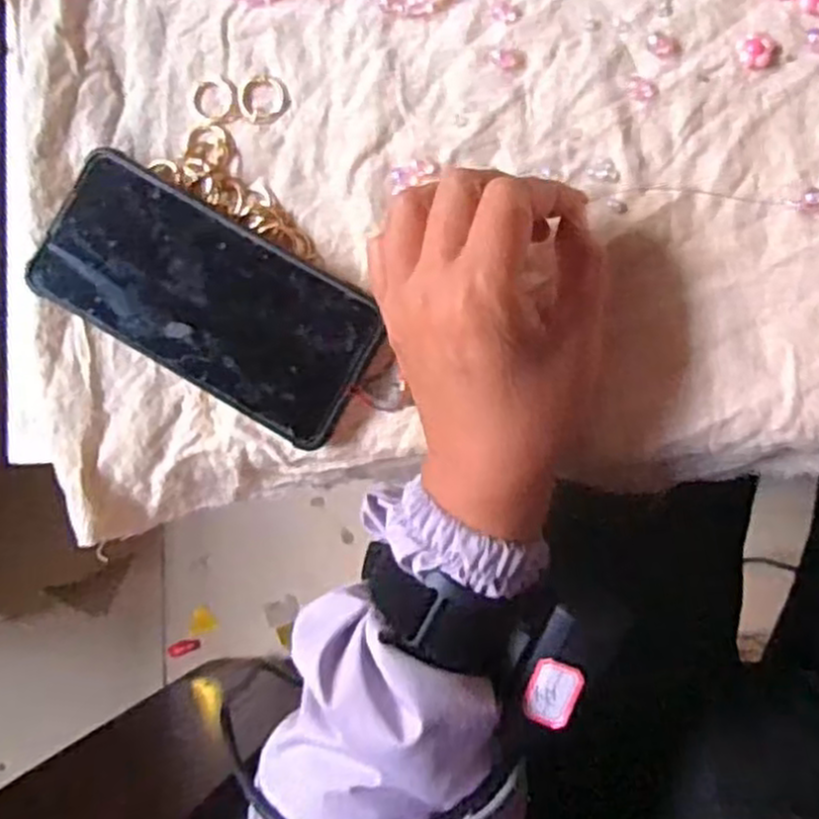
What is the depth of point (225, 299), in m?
0.34
